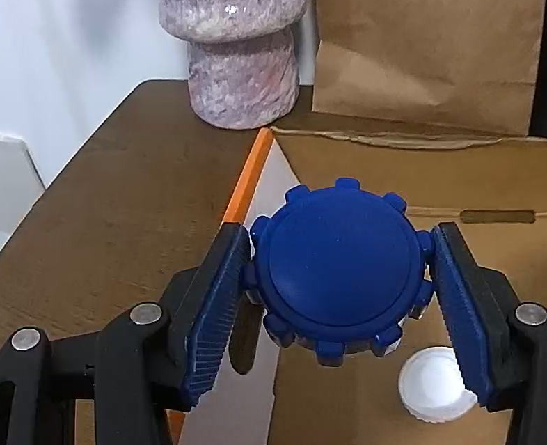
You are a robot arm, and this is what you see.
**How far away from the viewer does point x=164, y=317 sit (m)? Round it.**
approximately 0.08 m

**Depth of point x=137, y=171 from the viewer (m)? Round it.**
approximately 0.36 m

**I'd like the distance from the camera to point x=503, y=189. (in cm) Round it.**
approximately 26 cm

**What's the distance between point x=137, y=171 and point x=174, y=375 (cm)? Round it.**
approximately 31 cm

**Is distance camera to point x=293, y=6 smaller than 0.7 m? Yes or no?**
yes

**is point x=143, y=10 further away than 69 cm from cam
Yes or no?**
no

